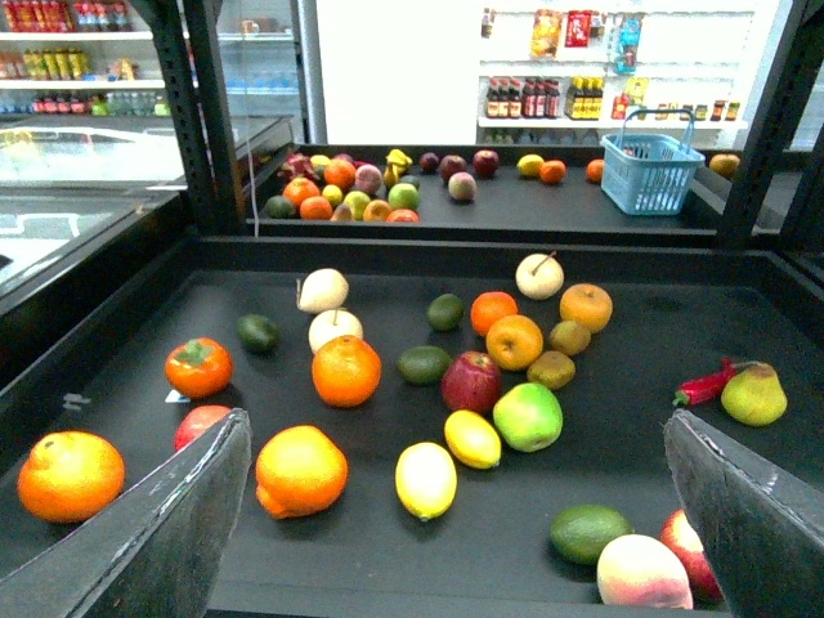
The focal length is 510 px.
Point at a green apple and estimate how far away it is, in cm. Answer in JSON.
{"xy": [529, 416], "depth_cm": 61.8}
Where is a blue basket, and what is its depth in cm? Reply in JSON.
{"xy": [649, 166], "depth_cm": 136.2}
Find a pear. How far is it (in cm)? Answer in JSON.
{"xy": [753, 394], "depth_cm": 66.6}
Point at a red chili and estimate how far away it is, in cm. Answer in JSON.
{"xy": [706, 384], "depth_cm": 72.5}
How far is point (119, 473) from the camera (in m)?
0.568
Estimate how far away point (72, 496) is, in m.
0.523
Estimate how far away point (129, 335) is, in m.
0.861
